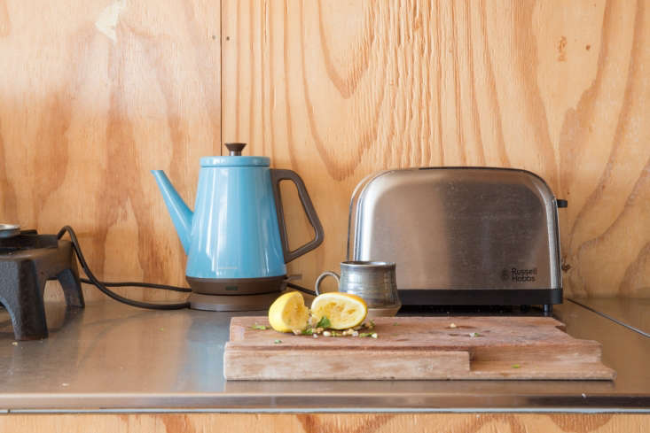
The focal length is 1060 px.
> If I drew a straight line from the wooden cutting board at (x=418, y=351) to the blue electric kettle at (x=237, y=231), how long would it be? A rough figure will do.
The distance from the wooden cutting board at (x=418, y=351) to the blue electric kettle at (x=237, y=231) is 0.4 m.
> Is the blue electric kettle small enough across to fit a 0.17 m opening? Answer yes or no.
no
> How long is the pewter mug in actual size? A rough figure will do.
Lengthwise, the pewter mug comes in at around 0.1 m.
